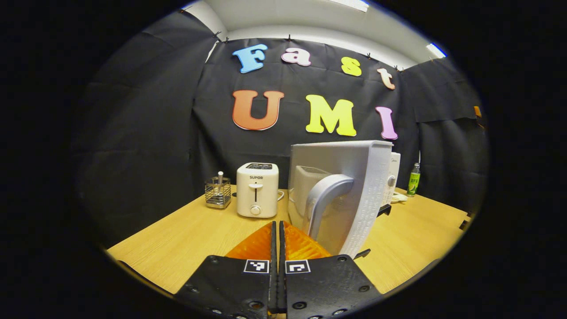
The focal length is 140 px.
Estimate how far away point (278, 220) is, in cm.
36.7
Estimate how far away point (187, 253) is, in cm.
16.7
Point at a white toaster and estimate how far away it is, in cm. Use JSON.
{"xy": [257, 174], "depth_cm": 35.3}
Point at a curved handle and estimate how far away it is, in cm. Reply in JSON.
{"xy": [333, 186], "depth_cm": 12.4}
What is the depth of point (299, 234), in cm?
11.2
